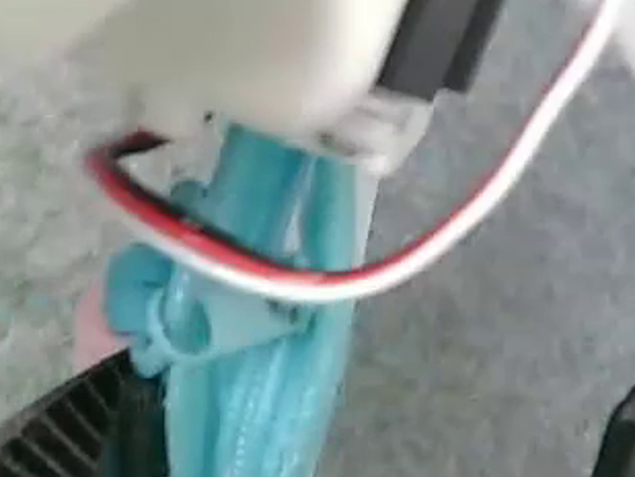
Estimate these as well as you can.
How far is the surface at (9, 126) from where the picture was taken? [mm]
I'd say 349 millimetres.
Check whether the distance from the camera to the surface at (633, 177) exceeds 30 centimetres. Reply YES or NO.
YES
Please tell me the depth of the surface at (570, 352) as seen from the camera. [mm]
402 millimetres or so.
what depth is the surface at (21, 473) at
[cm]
Maybe 10 centimetres.
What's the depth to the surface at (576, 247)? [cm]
The surface at (576, 247) sits about 43 centimetres away.
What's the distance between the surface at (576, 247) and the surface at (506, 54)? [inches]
approx 4 inches
